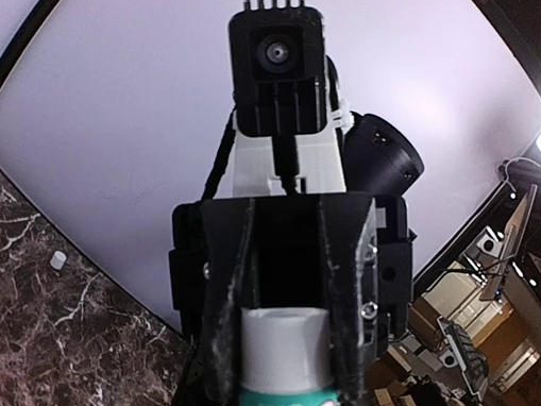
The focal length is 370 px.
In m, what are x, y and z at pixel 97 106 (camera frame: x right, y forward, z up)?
(-0.355, 0.675, 0.199)

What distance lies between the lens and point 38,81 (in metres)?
0.663

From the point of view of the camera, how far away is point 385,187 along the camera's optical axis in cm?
21.6

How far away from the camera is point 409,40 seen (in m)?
0.642

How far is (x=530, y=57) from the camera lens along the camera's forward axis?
1933mm

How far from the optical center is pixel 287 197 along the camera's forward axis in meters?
0.141

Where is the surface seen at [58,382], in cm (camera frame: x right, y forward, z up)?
(-28.4, 39.0, -23.5)

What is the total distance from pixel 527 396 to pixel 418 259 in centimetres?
523.2

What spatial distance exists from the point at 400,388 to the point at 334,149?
3710 millimetres

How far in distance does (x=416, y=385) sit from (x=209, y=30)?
368.1 cm

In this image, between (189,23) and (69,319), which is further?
(189,23)

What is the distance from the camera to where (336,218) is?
111mm

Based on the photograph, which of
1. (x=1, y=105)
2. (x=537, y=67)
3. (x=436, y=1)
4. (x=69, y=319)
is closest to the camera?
(x=69, y=319)

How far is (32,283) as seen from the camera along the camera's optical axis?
0.490 meters

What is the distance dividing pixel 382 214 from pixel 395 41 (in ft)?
2.037

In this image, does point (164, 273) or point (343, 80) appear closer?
point (343, 80)

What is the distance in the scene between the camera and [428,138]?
68.2 centimetres

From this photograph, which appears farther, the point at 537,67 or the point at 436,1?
the point at 537,67

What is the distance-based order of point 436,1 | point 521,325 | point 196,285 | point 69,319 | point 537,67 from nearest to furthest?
point 196,285 < point 69,319 < point 436,1 < point 537,67 < point 521,325

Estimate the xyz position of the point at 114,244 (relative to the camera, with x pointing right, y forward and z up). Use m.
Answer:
(-0.334, 0.728, -0.087)

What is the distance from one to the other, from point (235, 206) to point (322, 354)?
67mm

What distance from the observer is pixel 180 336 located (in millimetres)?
691

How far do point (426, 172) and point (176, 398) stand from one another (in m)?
0.633
